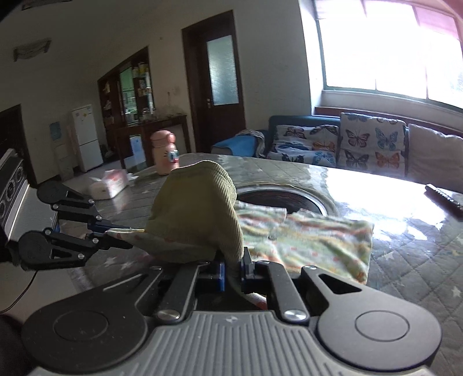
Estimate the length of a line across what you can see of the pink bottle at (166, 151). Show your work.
Physical span ≈ 9.0 cm
Opposite edges: (152, 154), (177, 149)
Span in the image = √((177 − 152)² + (154 − 149)²) = 25 px
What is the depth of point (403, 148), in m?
1.307
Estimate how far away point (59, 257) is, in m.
0.182
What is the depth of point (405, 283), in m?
0.213
